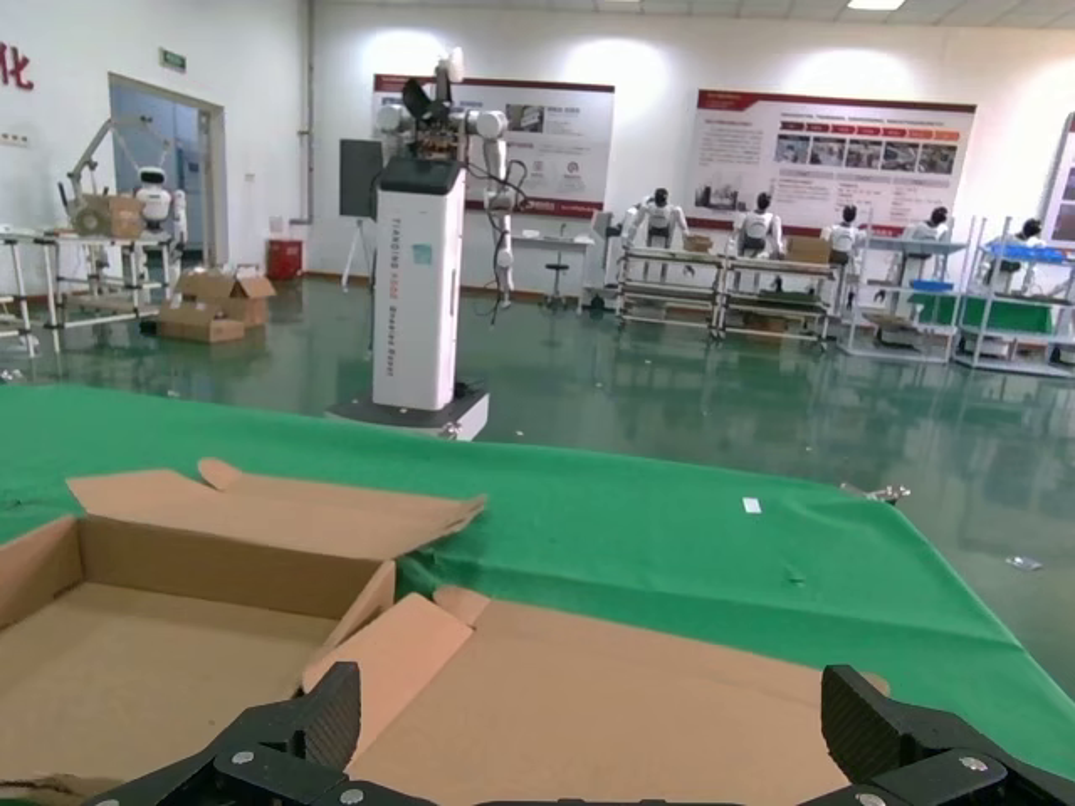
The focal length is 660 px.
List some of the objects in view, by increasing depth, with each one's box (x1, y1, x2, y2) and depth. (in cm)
brown cardboard box: [304, 589, 847, 806]; 38.3 cm
brown cardboard box: [0, 460, 484, 796]; 43.5 cm
white humanoid robot: [329, 50, 519, 440]; 261.7 cm
brown cardboard box: [72, 195, 144, 240]; 429.3 cm
brown cardboard box: [158, 296, 245, 344]; 476.0 cm
brown cardboard box: [176, 272, 275, 327]; 508.3 cm
metal workbench: [717, 255, 843, 346]; 607.3 cm
metal workbench: [842, 227, 969, 364]; 611.6 cm
white humanoid robot: [821, 205, 865, 307]; 611.7 cm
brown cardboard box: [786, 235, 831, 265]; 621.7 cm
white humanoid robot: [731, 193, 784, 259]; 627.1 cm
white humanoid robot: [623, 188, 690, 282]; 631.1 cm
wall poster board: [685, 91, 976, 235]; 640.3 cm
wall poster board: [373, 74, 615, 218]; 663.7 cm
red box: [267, 238, 304, 280]; 690.9 cm
black panel on tripod: [339, 139, 383, 218]; 691.7 cm

